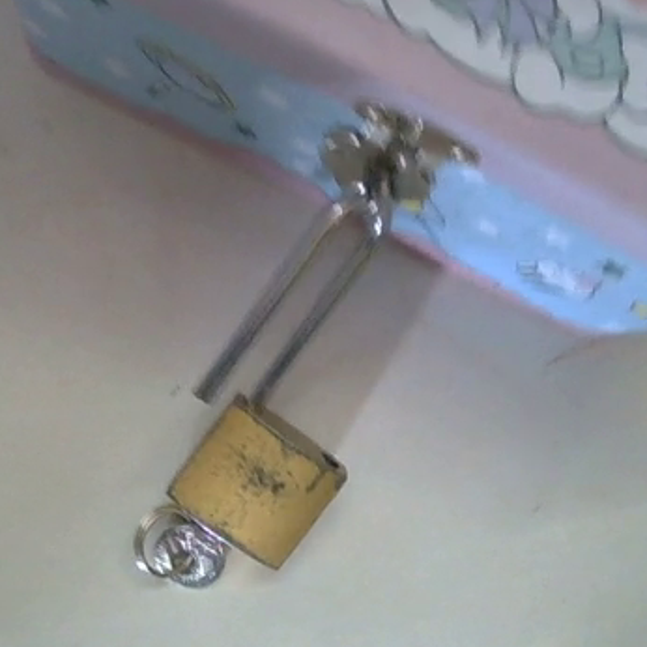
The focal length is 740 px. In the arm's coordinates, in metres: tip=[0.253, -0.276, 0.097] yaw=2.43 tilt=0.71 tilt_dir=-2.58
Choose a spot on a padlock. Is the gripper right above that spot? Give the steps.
Padlock: at (258, 483)
Going straight down, the gripper lands at: (252, 482)
Offset right in the picture ≈ 0.001 m
Offset up in the picture ≈ 0.000 m
Picture right, in the arm's axes = (cos(yaw), sin(yaw)) = (cos(2.43), sin(2.43)) = (-0.757, 0.653)
Picture up, in the arm's axes = (-sin(yaw), cos(yaw)) = (-0.653, -0.757)
Move = offset right × picture right + offset up × picture up = 0.001 × (-0.757, 0.653) + 0.000 × (-0.653, -0.757) = (-0.001, 0.001) m
New position = tip + move = (0.253, -0.276) + (-0.001, 0.001) = (0.252, -0.275) m
Length of the move = √((-0.001)² + 0.001²) = 0.001 m
Lined up (within 0.02 m)? 0.001 < 0.02, so yes
